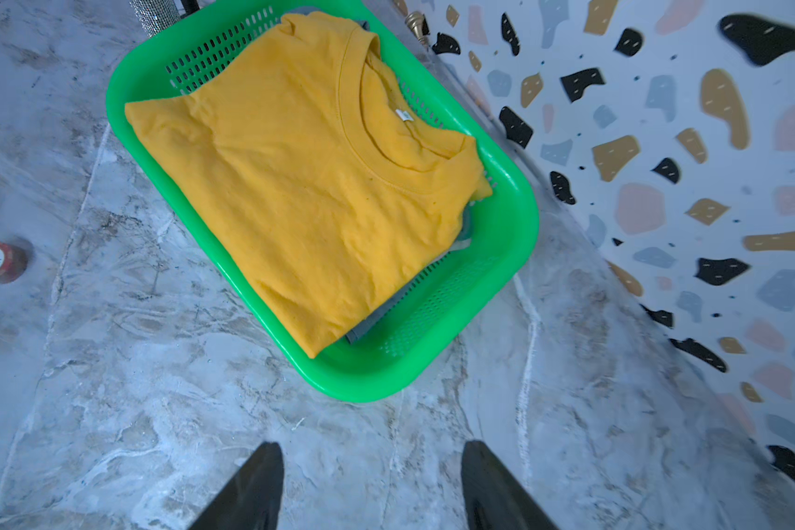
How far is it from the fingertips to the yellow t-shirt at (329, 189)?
Looks like 23.4 cm.
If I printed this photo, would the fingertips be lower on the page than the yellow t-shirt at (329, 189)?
Yes.
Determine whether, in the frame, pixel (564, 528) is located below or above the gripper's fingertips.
In the frame, pixel (564, 528) is below the gripper's fingertips.
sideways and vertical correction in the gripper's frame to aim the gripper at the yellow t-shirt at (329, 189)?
The gripper should go 4.4 cm left and 2.7 cm up.
